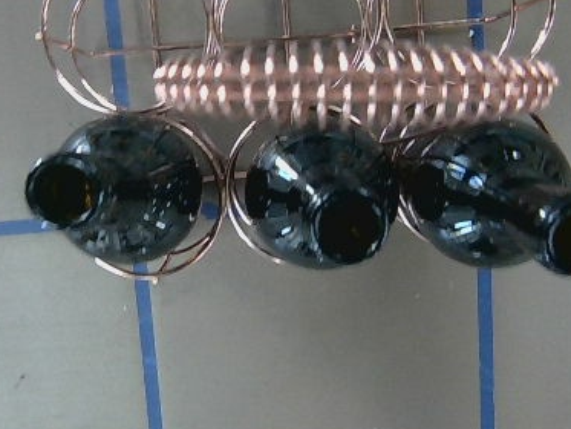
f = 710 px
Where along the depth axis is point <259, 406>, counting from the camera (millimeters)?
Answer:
about 531 millimeters
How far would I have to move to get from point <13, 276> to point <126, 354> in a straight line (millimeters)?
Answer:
about 101 millimeters
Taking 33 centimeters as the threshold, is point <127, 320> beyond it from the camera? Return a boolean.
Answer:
true
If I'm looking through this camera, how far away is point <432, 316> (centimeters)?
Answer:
about 52.3 centimeters
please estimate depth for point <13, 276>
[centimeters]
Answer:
about 51.2 centimeters
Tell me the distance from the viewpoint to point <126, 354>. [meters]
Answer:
about 0.523 meters
